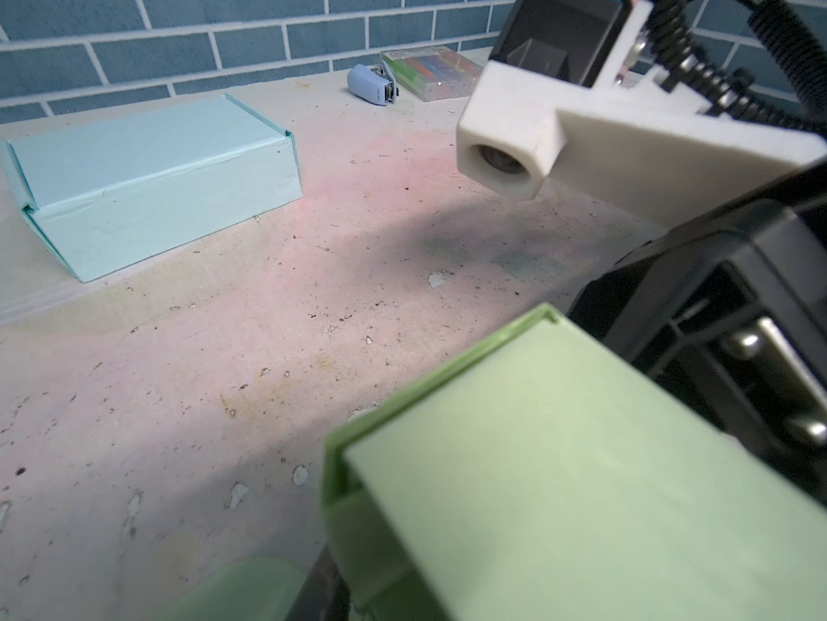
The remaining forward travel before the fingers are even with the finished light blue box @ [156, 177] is 16 cm.
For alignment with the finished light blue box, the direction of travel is left.
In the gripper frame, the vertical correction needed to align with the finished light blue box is 8 cm up.
